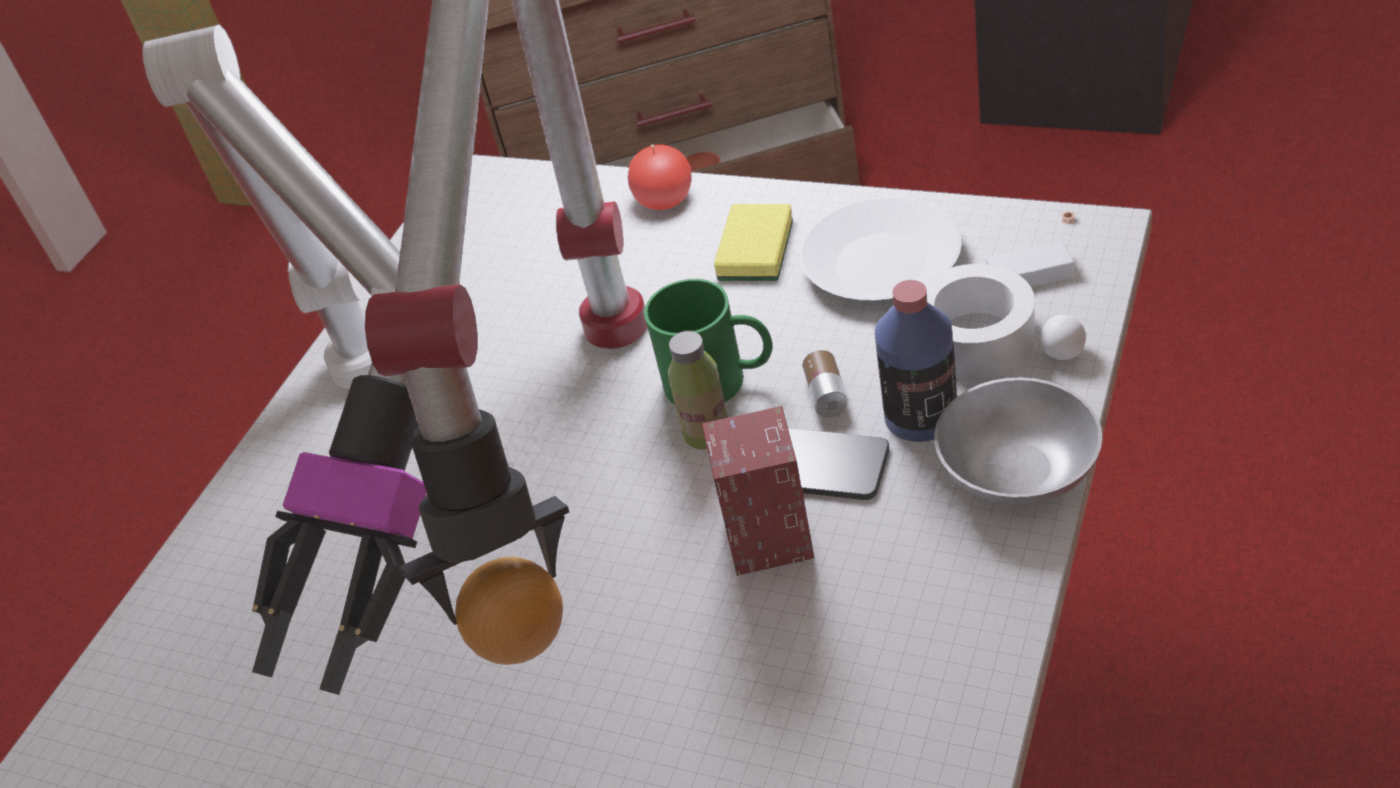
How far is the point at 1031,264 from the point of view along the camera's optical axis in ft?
4.94

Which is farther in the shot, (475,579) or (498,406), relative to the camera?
(498,406)

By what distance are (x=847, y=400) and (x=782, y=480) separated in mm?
205

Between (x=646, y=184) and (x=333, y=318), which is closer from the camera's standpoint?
(x=333, y=318)

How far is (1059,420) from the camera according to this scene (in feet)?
4.44

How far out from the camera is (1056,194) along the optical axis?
2.67 meters

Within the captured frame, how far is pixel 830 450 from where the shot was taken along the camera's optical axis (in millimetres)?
1388

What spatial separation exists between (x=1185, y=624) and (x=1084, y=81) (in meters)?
1.13

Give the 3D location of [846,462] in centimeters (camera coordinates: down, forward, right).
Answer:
(6.3, 137.4, 13.4)

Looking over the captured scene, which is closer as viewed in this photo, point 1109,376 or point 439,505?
point 439,505

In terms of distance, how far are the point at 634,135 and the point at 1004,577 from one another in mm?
1554

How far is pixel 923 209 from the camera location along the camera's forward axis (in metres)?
1.60

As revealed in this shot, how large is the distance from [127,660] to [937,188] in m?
1.79

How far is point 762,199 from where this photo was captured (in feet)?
5.55

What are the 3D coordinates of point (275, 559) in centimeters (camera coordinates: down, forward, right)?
(13.0, 118.0, -33.4)

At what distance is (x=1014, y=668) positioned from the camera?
3.928ft

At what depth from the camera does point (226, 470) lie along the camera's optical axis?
151.9cm
